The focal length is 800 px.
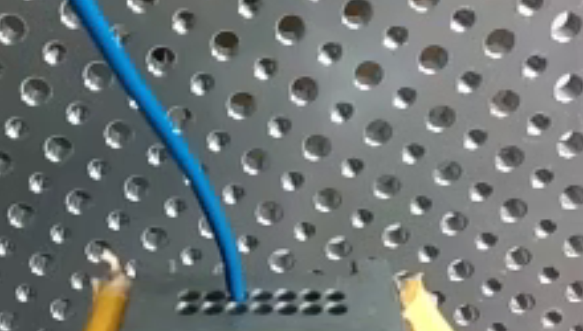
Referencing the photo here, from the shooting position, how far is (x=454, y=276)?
289 millimetres

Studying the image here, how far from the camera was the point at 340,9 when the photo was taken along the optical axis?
9.42 inches

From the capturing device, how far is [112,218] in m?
0.266

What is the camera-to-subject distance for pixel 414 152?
0.876 ft

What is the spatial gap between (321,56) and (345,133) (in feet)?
0.087

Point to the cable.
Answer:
[131,83]

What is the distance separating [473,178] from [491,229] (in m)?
0.022

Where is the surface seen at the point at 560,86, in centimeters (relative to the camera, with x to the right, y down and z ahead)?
(8.6, -2.5, 26.4)

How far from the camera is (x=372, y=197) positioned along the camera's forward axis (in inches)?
10.59

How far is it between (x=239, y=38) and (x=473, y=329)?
14.1cm

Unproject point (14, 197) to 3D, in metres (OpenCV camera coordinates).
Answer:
(-0.091, 0.010, 0.257)

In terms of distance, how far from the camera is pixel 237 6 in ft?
0.775

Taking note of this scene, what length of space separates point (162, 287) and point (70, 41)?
5.32 inches

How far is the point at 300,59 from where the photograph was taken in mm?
245

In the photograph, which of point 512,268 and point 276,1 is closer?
point 276,1

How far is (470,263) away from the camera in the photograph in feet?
0.933

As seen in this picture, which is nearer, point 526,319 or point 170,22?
point 170,22

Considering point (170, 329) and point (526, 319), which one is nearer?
point (170, 329)
